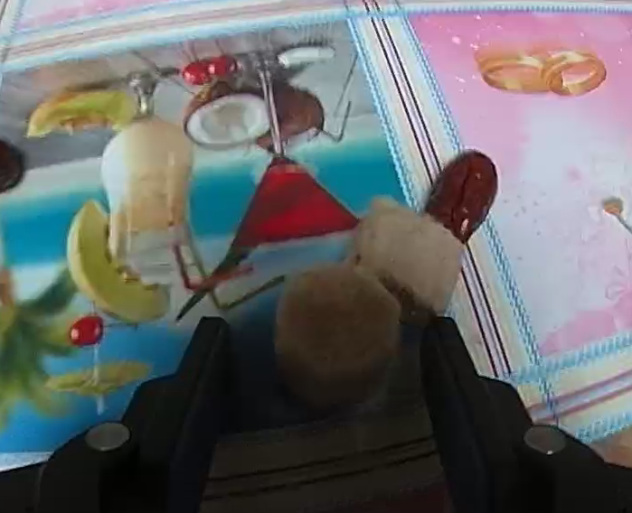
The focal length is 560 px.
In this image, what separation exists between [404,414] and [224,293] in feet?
0.171

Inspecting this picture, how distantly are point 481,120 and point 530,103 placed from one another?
0.069ft

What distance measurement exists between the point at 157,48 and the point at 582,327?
0.157m

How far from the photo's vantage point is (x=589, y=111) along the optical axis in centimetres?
16.9

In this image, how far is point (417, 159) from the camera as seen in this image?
0.156 meters

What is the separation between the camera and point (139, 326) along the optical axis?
0.131 metres

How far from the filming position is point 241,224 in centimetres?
14.5

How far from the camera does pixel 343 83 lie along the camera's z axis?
6.60 inches

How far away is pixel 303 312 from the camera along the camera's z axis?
0.354 ft

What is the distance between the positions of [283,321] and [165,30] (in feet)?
0.399

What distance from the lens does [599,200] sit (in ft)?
0.502

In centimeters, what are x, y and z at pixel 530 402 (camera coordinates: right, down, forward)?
(5.2, 3.7, 12.6)

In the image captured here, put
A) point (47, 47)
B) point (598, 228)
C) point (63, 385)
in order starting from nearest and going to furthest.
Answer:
1. point (63, 385)
2. point (598, 228)
3. point (47, 47)

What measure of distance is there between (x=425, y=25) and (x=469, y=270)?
0.311 ft

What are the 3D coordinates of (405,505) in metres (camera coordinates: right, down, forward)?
(0.020, 0.056, 0.115)

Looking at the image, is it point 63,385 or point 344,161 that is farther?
point 344,161

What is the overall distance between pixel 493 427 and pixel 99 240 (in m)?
0.108

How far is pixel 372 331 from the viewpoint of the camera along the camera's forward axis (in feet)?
0.352

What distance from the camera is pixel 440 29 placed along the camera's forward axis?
0.182 metres

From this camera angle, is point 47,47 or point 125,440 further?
point 47,47

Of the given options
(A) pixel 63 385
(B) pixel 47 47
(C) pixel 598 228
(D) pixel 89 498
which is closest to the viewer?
(D) pixel 89 498

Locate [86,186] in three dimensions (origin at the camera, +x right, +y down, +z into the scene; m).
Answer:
(-0.065, -0.019, 0.147)
